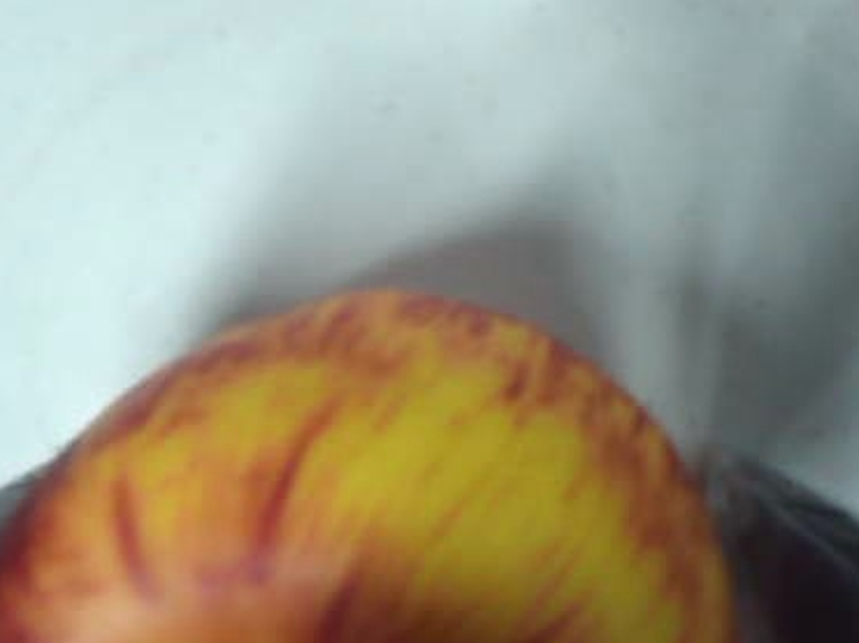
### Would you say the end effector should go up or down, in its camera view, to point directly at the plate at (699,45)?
Up

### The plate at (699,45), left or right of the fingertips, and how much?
Right: 0.035 meters

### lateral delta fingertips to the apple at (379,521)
Left: 0.002 meters

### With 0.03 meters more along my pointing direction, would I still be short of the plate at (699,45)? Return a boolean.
False

